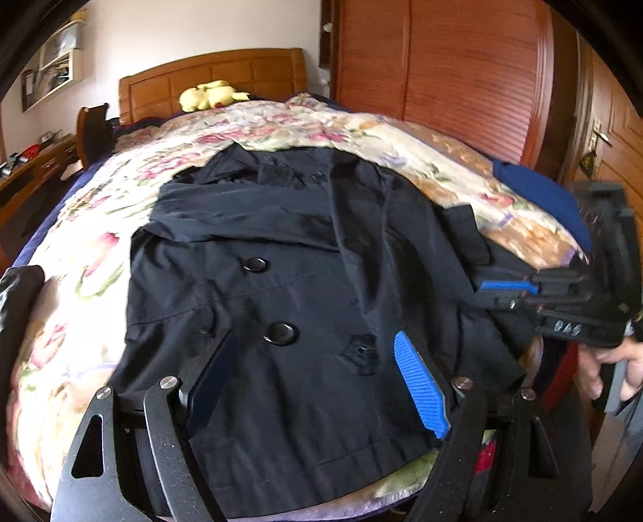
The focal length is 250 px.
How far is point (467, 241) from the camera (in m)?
0.262
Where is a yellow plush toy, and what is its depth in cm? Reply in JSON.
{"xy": [208, 94], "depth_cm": 113.9}
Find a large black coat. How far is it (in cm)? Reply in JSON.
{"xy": [289, 289], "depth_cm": 22.1}
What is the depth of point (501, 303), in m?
0.153
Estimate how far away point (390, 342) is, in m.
0.161
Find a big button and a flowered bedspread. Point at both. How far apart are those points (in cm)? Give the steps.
Big button: at (281, 331), depth ≈ 18.0 cm
Flowered bedspread: at (402, 136), depth ≈ 64.2 cm
Gap in the image plane ≈ 53.5 cm
Depth gap = 64.2 - 18.0 = 46.2 cm
Total distance = √(gap in the image plane² + depth gap²) = √(53.5² + 46.2²) = 70.7 cm
